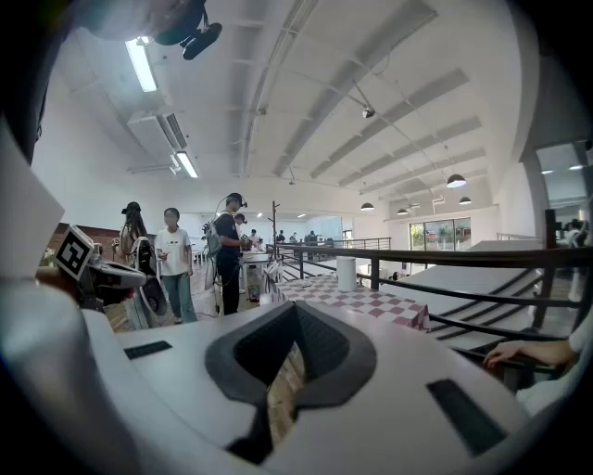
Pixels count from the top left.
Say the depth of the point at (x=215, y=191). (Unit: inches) ~170.6 in
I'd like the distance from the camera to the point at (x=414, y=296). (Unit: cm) ~176.8 cm
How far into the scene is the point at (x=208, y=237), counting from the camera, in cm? ~150.0 cm
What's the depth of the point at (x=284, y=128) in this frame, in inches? ~110.3 in
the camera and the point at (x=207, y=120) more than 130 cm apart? Yes
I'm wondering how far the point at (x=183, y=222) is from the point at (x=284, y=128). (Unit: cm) ~490.1 cm
